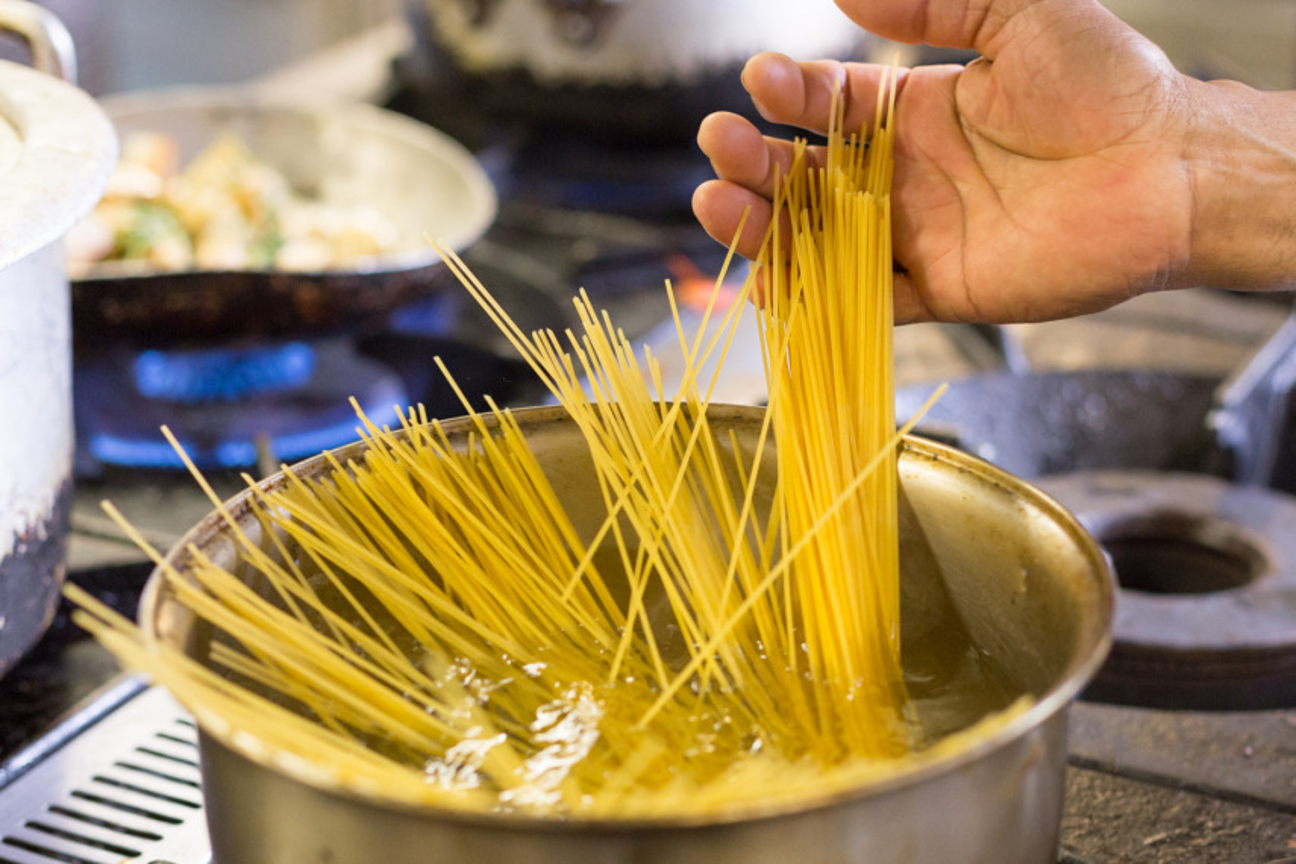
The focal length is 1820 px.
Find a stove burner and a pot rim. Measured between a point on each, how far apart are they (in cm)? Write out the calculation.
Stove burner: pixel (229, 403), depth ≈ 88.8 cm
Pot rim: pixel (729, 814), depth ≈ 42.5 cm
Gap in the image plane ≈ 24.6 cm
Depth gap = 88.8 − 42.5 = 46.3 cm
Total distance = √(gap in the image plane² + depth gap²) = √(24.6² + 46.3²) = 52.4 cm
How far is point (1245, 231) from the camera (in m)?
0.644
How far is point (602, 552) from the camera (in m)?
0.590
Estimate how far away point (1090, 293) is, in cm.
64.6
